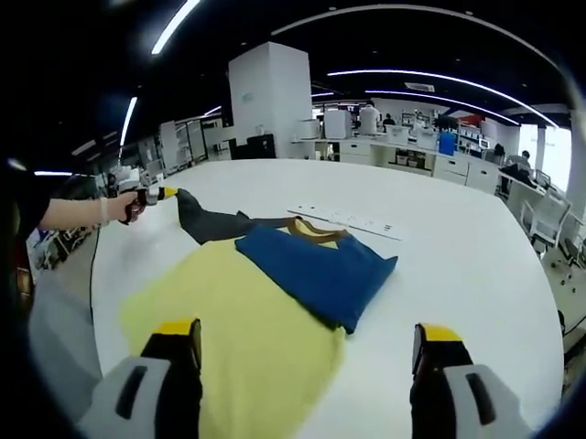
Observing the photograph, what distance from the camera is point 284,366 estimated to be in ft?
0.569

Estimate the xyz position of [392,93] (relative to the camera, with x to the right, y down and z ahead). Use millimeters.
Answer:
(3117, -4996, 4984)

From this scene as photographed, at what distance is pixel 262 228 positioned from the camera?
41.2 cm

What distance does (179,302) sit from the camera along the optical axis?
25.1 centimetres

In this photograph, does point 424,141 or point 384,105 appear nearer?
point 424,141

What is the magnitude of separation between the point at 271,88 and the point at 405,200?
2767 mm

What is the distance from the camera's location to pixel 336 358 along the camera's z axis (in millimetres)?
175

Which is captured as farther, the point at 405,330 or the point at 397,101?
the point at 397,101

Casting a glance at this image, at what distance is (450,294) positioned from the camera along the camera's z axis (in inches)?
8.90

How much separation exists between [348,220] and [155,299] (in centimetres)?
43.5

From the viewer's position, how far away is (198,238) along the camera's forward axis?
0.418 m

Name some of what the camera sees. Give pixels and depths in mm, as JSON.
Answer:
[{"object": "thin white strip", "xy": [346, 219], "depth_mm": 441}, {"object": "white pillar", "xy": [265, 101], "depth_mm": 2363}, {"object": "white table", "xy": [458, 265], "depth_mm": 272}, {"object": "yellow garment", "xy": [243, 334], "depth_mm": 210}]

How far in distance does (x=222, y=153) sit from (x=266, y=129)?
3.911 metres

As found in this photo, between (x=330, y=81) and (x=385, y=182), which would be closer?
(x=385, y=182)

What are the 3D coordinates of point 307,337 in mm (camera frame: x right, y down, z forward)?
(3, 122, 205)

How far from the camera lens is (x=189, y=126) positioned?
488.8cm

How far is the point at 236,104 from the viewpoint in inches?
103.40

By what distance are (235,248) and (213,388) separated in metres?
0.269
